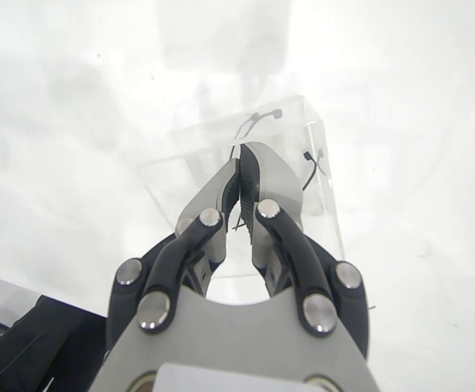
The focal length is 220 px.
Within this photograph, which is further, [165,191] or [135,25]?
[165,191]

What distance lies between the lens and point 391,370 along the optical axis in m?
0.289

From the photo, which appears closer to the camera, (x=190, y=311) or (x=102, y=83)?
(x=190, y=311)

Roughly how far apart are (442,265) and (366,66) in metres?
0.167

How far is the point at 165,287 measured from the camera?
70 millimetres

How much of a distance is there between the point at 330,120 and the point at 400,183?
64mm

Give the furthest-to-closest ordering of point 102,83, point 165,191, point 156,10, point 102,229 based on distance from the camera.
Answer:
point 102,229, point 165,191, point 102,83, point 156,10

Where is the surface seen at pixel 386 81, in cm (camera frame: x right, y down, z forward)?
(7.9, -6.0, 10.4)

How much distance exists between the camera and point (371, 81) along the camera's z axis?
0.346 ft

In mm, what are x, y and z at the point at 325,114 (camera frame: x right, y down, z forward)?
(51, -48, 119)

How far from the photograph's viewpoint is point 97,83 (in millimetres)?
124

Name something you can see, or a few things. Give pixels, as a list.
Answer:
- clear box (332, 218)
- zip tie (239, 220)

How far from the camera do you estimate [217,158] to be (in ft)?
0.479

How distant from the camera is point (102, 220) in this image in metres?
0.200

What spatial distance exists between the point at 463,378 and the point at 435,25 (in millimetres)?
371

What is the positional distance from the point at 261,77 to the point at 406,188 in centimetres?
11.8

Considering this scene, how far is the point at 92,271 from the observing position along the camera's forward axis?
25.3 centimetres

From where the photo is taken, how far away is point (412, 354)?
0.262 m
